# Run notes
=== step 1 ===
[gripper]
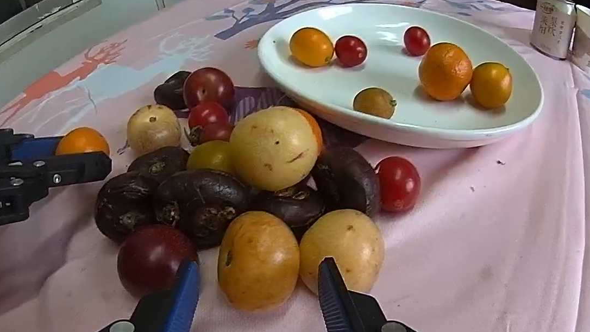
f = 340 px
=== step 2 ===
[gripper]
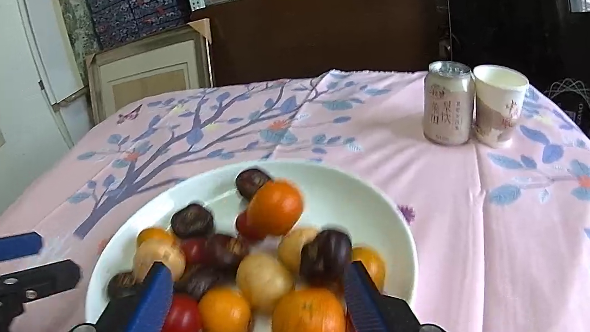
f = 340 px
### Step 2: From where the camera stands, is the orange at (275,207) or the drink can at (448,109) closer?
orange

